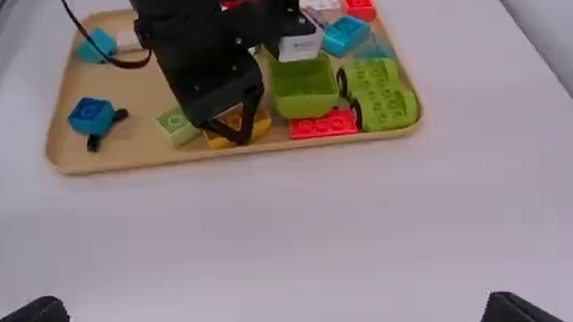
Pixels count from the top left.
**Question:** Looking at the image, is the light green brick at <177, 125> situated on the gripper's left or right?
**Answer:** left

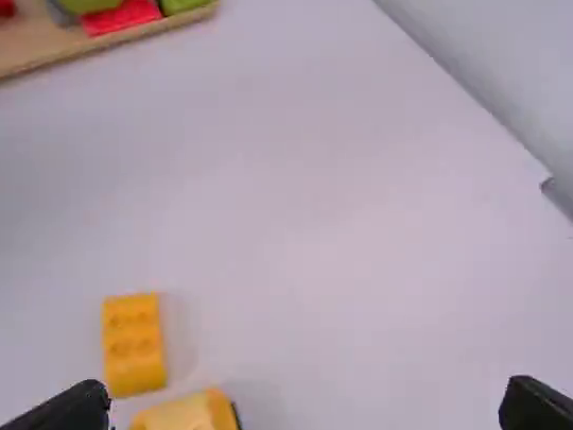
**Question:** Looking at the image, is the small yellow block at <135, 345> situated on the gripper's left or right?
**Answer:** left

